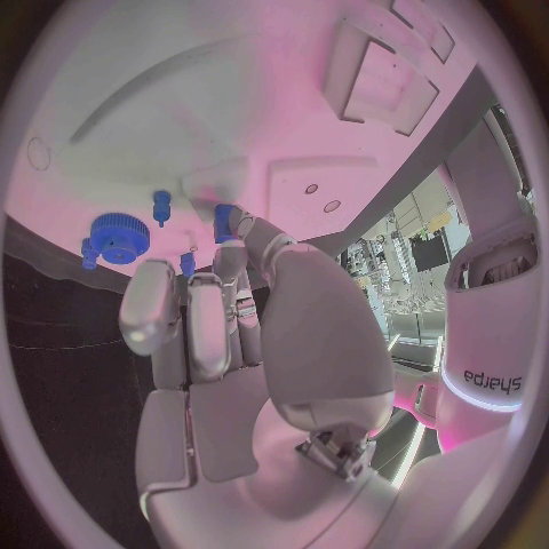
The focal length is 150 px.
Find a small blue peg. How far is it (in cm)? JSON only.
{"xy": [160, 203], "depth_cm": 9.4}
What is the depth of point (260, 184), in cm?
12.4
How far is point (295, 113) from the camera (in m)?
0.074
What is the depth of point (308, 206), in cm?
16.3
